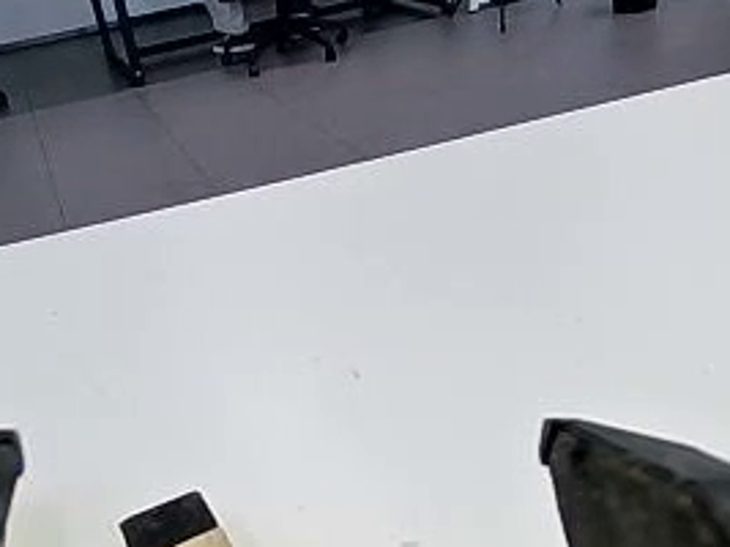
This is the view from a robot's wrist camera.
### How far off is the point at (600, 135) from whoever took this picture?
45 cm

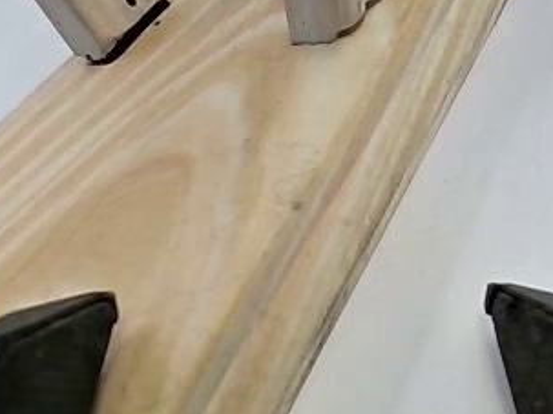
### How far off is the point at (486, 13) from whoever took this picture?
17 cm

